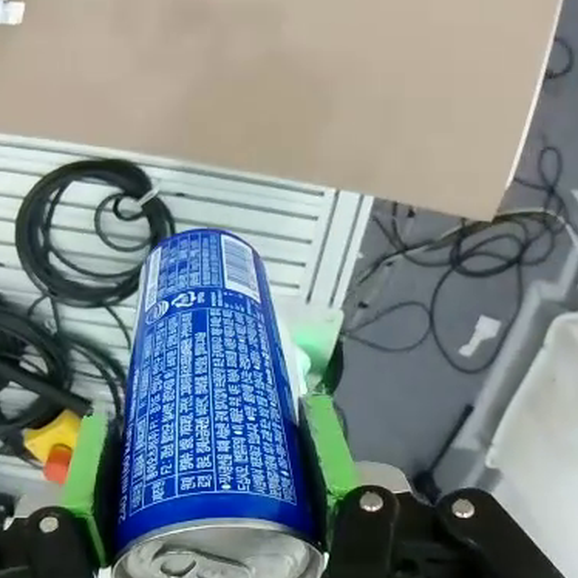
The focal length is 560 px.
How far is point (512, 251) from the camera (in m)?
1.54
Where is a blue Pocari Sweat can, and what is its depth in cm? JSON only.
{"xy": [214, 533], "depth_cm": 10.3}
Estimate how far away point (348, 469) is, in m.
0.11
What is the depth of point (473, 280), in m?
1.58
